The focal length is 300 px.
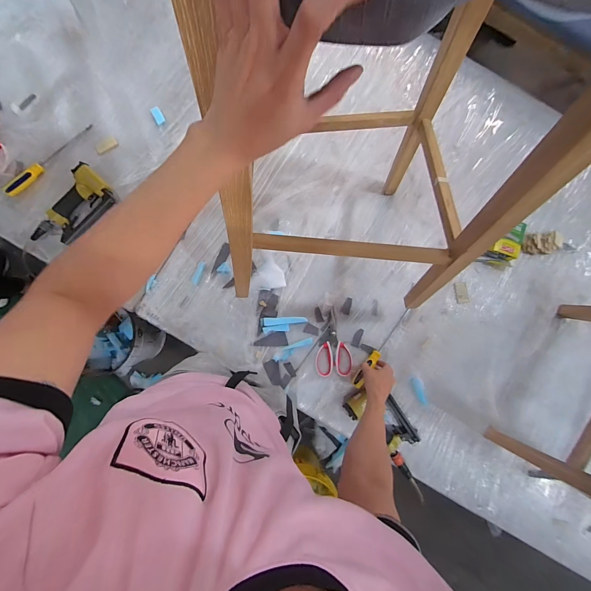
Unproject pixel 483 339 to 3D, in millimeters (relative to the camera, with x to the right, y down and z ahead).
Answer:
(544, 128, 868)

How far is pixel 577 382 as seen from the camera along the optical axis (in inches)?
33.34

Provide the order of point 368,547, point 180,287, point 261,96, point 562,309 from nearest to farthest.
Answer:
1. point 261,96
2. point 368,547
3. point 180,287
4. point 562,309

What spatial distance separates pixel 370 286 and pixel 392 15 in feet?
2.289

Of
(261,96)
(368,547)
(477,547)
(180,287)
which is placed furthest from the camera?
(477,547)

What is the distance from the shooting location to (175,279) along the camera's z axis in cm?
82.5

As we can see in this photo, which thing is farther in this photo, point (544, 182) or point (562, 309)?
point (562, 309)

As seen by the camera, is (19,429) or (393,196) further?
(393,196)

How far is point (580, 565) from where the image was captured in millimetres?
832

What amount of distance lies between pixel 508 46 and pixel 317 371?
192.4 cm

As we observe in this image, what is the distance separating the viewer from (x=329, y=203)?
862mm

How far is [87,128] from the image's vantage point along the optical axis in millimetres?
846

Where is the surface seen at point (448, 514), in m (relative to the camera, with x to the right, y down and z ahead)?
(0.806, 1.152, 1.574)

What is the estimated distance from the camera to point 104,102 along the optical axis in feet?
2.759

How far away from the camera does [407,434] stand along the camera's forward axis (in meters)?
0.820

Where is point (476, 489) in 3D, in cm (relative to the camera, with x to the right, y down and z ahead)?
(50.5, 54.2, 83.6)

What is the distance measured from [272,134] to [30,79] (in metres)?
1.063

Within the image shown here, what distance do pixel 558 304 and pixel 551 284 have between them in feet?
0.207

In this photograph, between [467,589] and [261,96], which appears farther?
[467,589]

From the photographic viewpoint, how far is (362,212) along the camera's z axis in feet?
2.860

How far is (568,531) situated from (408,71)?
1.409 meters

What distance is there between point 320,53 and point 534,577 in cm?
233.5

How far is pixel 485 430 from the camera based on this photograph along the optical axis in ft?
2.778
